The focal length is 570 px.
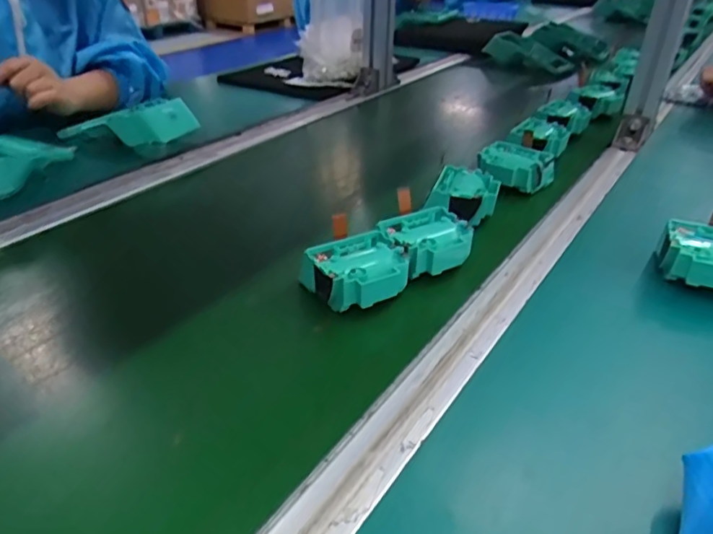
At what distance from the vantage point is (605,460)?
1.01 meters

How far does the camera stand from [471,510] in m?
1.09

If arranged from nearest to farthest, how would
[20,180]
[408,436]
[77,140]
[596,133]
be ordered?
[408,436]
[20,180]
[77,140]
[596,133]

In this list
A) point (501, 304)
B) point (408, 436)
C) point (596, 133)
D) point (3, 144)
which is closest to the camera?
point (408, 436)

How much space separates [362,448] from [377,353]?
0.15 meters

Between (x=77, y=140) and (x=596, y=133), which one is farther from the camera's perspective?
(x=596, y=133)

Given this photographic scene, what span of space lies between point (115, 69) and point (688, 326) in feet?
3.21

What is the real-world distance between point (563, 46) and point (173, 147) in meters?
0.99

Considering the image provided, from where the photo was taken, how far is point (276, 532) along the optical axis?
293 mm

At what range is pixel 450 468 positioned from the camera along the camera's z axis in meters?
1.04

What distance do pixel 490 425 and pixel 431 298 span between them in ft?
1.83

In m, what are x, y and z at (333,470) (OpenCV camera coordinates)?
(-0.014, 0.118, 0.328)

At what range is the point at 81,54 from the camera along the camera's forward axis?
0.86 meters

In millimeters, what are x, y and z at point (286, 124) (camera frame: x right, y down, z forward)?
(-112, -228, 907)

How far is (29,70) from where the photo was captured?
727 mm

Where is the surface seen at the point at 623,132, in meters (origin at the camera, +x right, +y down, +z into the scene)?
(0.376, -0.190, 0.797)

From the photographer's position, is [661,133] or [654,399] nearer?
[661,133]

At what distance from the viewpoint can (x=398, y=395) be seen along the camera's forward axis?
37.8 centimetres

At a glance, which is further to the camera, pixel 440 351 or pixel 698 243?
pixel 698 243

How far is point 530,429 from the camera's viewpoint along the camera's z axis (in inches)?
38.99

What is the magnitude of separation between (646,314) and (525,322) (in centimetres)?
18.1

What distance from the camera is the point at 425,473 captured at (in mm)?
986

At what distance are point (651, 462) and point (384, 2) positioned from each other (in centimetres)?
93.4
